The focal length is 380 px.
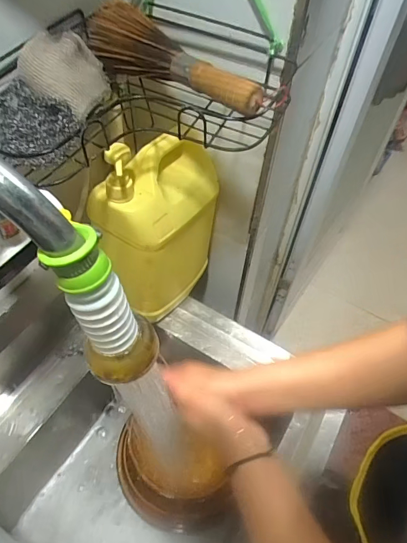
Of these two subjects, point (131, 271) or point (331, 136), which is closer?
point (131, 271)

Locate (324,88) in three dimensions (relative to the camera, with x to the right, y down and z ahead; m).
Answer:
(0.219, -0.331, 0.687)

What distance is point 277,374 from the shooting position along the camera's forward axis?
16.16 inches

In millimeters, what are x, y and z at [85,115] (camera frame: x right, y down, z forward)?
(-124, -164, 401)

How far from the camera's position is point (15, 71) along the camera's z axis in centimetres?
39.2

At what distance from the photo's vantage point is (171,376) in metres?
0.420

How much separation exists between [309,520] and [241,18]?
20.05 inches

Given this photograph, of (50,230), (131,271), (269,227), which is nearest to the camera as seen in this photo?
(50,230)

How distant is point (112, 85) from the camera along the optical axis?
466 mm

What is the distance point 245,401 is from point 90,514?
42.0cm

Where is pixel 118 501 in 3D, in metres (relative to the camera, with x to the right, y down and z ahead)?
(-0.145, 0.393, 0.653)

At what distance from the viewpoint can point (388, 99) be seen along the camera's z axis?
1.341 metres

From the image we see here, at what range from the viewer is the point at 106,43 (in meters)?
0.434

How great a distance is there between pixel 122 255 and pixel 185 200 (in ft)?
0.403

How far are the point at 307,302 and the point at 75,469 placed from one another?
3.670 feet

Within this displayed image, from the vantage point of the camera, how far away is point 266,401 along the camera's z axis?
1.327 feet

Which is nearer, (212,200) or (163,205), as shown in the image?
(163,205)

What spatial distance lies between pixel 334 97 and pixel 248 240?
11.94 inches

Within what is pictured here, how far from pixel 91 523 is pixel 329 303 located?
3.889ft

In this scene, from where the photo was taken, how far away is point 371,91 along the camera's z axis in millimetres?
760

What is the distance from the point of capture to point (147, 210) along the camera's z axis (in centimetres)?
49.2

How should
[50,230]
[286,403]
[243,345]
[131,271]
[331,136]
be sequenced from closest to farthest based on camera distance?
[50,230]
[286,403]
[131,271]
[243,345]
[331,136]

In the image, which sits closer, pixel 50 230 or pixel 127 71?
pixel 50 230
